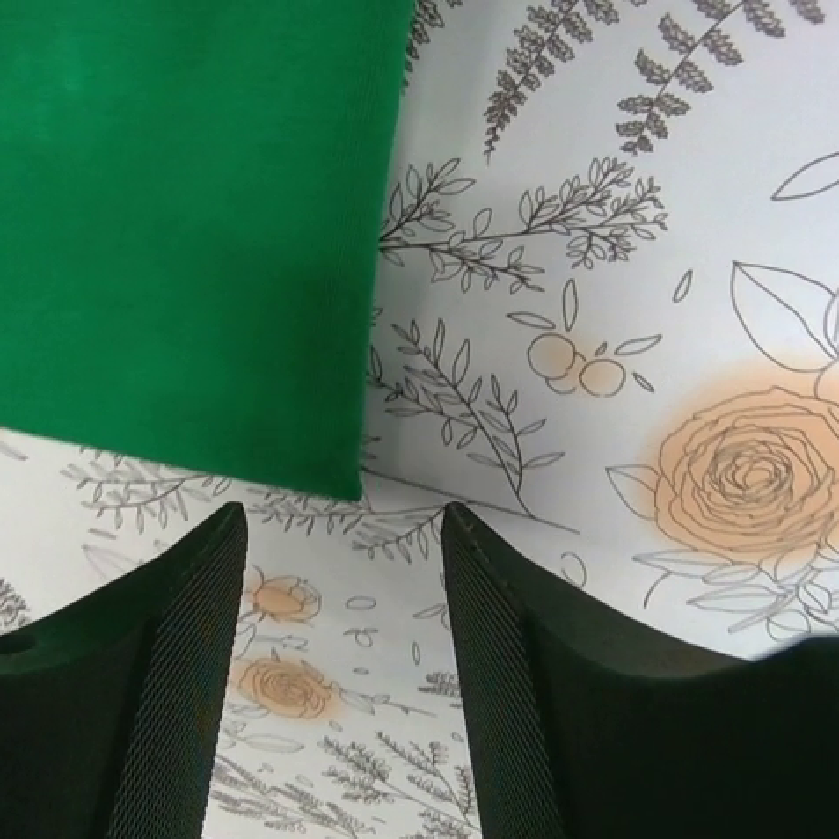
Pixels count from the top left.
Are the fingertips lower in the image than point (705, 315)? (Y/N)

Y

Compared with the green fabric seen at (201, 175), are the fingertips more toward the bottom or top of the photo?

bottom

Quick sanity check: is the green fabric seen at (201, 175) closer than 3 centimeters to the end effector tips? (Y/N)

N

